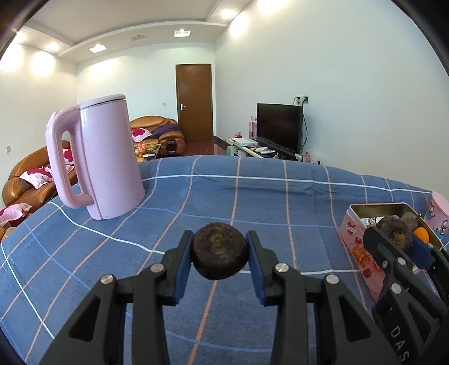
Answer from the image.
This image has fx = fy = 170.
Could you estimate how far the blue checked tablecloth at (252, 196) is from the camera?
295 millimeters.
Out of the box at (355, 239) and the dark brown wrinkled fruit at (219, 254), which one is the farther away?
The box.
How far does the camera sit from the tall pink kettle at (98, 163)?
229 millimeters.
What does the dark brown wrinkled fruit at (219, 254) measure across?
37 millimeters.
